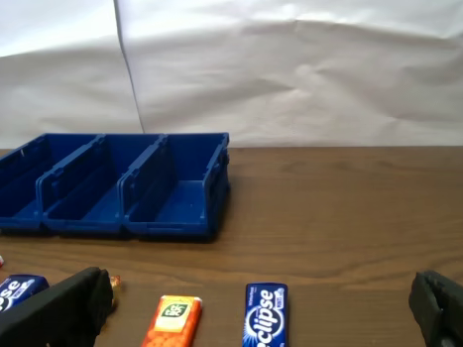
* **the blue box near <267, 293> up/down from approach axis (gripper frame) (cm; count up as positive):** -15.9
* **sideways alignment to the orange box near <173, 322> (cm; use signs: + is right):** -7.9
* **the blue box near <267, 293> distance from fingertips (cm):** 20.5
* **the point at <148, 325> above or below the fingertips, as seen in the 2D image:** below
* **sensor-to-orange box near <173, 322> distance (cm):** 27.4
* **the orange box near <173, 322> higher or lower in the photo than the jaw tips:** lower
